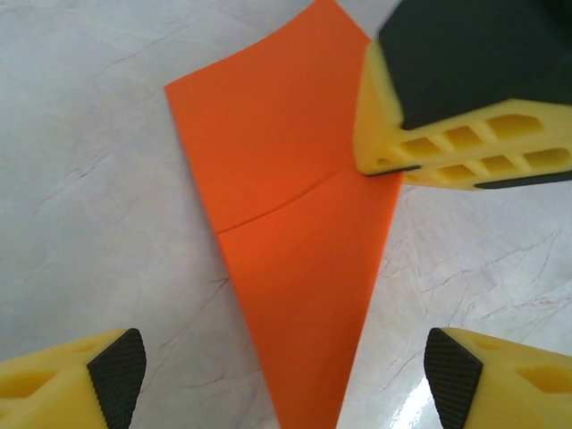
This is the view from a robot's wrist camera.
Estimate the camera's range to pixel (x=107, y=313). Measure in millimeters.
140 millimeters
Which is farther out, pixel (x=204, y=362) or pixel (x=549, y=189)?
Pixel (x=549, y=189)
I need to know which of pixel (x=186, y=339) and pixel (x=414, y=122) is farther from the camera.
Pixel (x=186, y=339)
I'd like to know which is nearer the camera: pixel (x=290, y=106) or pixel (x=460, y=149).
Pixel (x=460, y=149)
